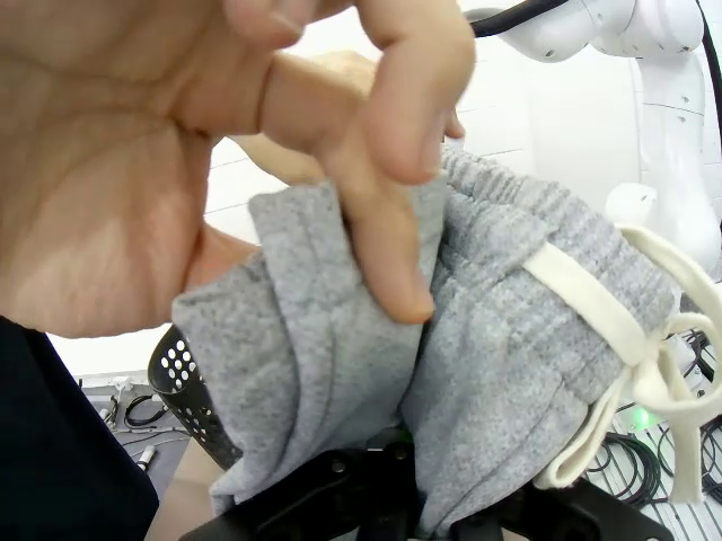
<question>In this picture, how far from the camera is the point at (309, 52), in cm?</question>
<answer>It's about 144.2 cm away.</answer>
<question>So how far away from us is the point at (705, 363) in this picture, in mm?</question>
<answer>The depth is 592 mm.</answer>
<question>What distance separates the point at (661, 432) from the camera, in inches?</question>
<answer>It's 21.1 in away.</answer>
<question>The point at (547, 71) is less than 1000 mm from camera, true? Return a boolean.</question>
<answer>false</answer>
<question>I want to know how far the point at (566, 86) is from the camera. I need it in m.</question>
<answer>1.382 m, roughly.</answer>
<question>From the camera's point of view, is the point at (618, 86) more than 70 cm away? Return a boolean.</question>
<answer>true</answer>
